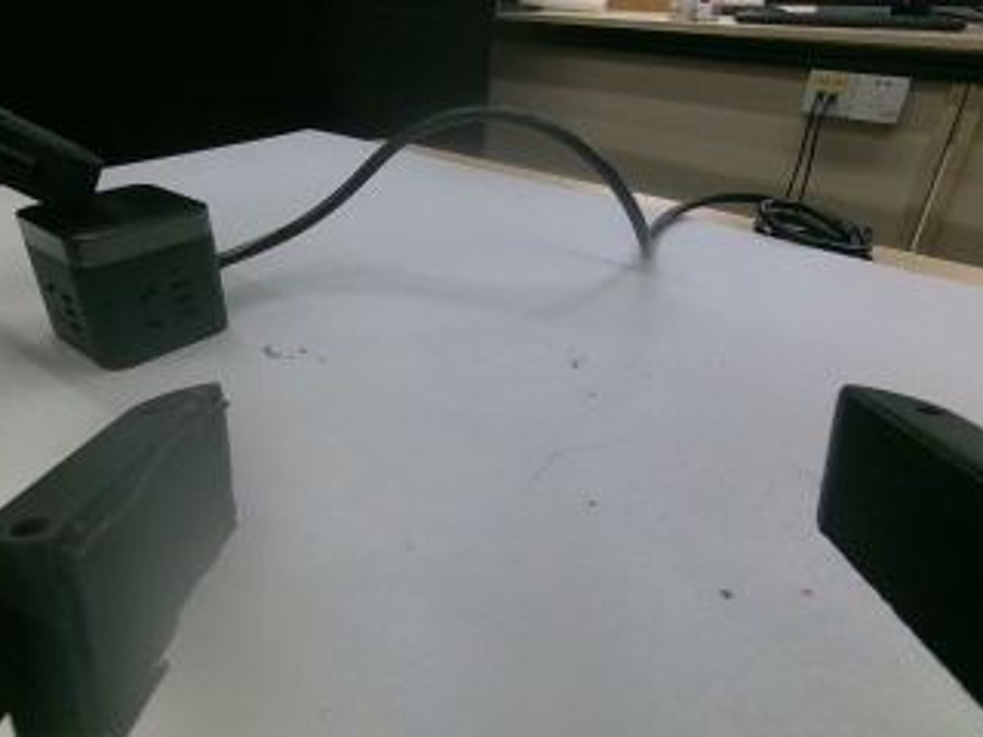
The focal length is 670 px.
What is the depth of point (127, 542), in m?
0.065
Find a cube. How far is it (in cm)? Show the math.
Position in the image: (133, 277)
Edges: (43, 294), (217, 257)
Span in pixels = sqrt((217 - 43)^2 + (294 - 257)^2) = 178 px
True span ≈ 7.1 cm
Depth = focal length * true span / span in pixels = 670 * 7.1 / 178 = 26.7 cm
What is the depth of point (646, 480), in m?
0.215
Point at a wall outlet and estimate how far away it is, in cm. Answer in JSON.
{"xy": [846, 96], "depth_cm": 122.1}
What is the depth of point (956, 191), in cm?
121.6
